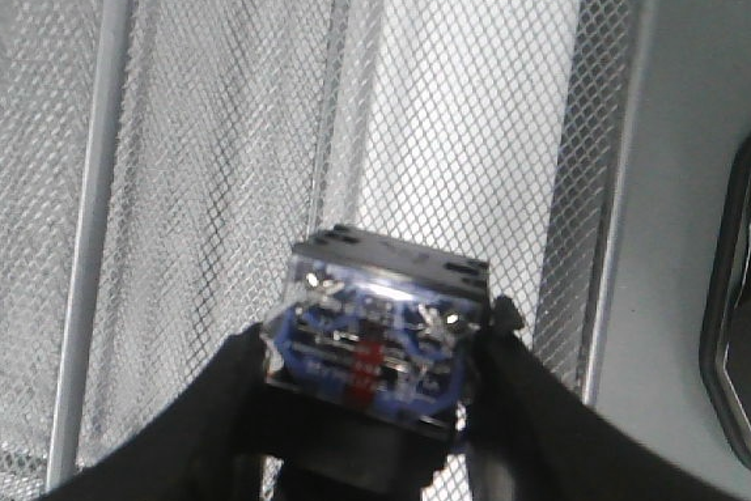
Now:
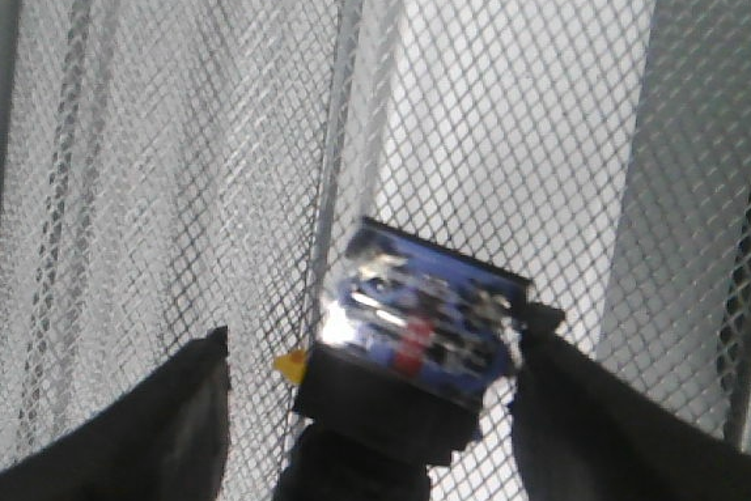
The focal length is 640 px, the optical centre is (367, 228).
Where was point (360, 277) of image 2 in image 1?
moved
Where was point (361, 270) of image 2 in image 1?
moved
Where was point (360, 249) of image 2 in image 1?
moved
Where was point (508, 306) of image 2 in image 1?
moved
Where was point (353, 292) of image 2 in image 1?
moved
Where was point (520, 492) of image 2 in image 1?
hidden
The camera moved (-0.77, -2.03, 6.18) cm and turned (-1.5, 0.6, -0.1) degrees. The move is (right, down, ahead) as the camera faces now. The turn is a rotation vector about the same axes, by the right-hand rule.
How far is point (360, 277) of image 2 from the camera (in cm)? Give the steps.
Same point in image 1: it moved, so can't triangulate
Estimated depth ≈ 11.5 cm
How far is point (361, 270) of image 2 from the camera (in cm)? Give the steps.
Same point in image 1: it moved, so can't triangulate
Estimated depth ≈ 11.6 cm
